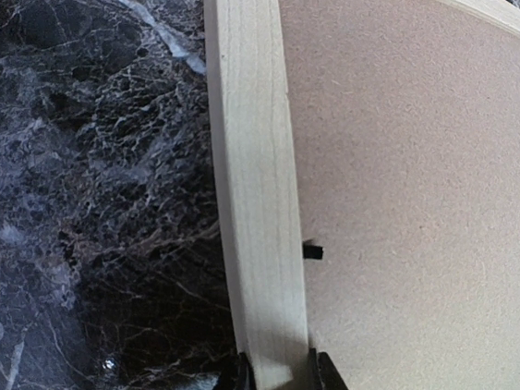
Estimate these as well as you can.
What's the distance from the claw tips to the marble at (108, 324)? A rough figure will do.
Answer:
6 centimeters.
